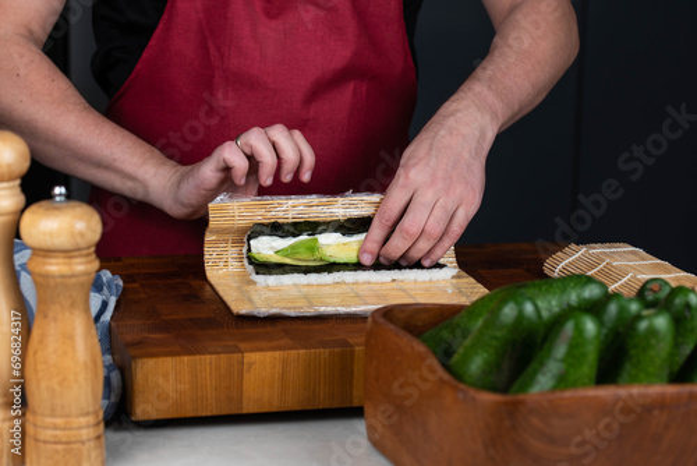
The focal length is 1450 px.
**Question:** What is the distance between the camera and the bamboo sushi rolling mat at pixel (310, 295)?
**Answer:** 128 cm

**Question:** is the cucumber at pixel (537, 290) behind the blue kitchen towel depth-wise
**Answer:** Nope

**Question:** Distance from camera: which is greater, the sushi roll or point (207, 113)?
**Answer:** Point (207, 113)

